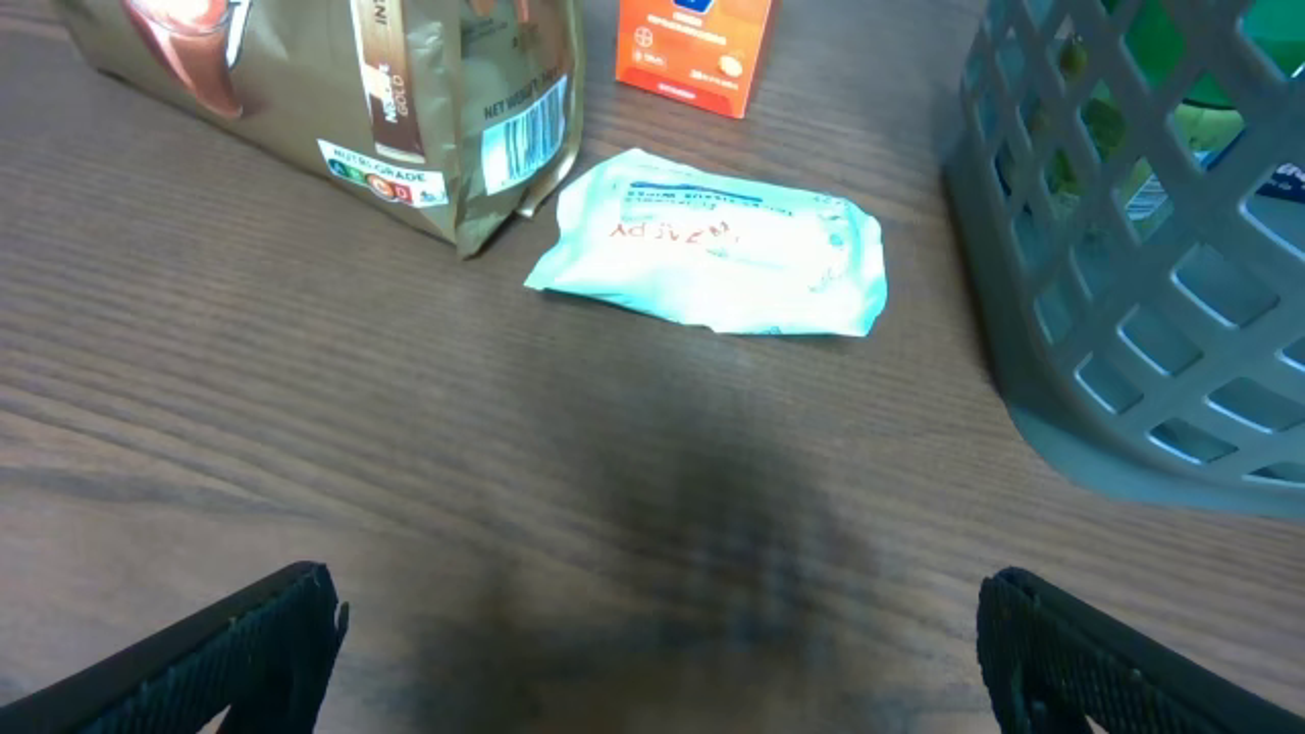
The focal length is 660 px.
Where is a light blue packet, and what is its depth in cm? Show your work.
Pixel: (737, 255)
Edges: (558, 212), (886, 290)
Size in the image = √((886 − 558)² + (290 − 212)²) = 337 px
Actual size ≈ 12.8 cm
Depth = focal length × actual size ÷ size in the image = 660 × 12.8 ÷ 337 = 25.1 cm
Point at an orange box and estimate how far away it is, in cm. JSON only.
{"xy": [690, 39], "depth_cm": 30.1}
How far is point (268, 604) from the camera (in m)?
0.081
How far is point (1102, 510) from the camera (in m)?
0.225
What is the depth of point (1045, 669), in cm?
7.9
